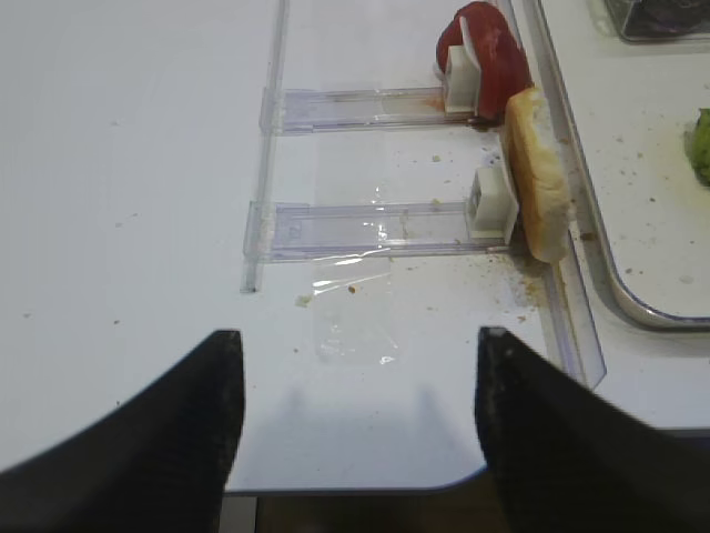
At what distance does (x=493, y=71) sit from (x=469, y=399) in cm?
19.0

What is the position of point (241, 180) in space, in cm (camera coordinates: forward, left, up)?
(35.4, 7.5, 3.9)

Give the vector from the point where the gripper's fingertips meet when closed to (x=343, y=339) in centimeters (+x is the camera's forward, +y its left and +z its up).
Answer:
(17.0, 0.8, -2.5)

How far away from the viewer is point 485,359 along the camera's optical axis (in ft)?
0.362

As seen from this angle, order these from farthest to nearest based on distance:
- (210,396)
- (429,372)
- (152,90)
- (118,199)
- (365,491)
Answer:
1. (152,90)
2. (118,199)
3. (429,372)
4. (365,491)
5. (210,396)

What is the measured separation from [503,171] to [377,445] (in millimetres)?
147

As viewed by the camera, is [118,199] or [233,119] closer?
[118,199]

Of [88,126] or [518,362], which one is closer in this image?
[518,362]

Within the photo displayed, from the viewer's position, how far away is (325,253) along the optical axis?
0.321m

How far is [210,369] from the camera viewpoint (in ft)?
0.319

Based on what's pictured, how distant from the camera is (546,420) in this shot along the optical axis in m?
0.083

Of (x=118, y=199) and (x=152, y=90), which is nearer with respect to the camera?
(x=118, y=199)

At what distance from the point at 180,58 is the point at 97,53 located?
0.225 feet

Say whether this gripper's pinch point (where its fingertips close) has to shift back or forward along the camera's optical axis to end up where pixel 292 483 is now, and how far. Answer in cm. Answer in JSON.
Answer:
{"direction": "forward", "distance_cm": 13.3}

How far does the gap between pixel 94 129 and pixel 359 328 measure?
243 mm

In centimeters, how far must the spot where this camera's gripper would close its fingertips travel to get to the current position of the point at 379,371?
16.5

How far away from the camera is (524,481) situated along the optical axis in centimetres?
9.3

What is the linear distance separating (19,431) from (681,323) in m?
0.335

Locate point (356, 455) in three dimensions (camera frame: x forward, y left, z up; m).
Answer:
(0.260, 0.000, -0.102)

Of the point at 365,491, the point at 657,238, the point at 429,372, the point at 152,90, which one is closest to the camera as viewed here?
the point at 365,491

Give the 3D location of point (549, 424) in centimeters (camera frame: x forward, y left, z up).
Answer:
(8.1, -2.9, -2.7)

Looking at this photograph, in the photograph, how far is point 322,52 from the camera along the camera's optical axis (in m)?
0.419

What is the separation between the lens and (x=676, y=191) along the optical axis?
329mm

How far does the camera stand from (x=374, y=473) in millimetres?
255

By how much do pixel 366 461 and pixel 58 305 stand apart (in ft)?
0.636

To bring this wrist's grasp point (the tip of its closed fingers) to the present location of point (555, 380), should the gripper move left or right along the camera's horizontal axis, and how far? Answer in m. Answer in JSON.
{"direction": "right", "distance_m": 0.032}

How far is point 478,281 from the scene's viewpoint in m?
0.306
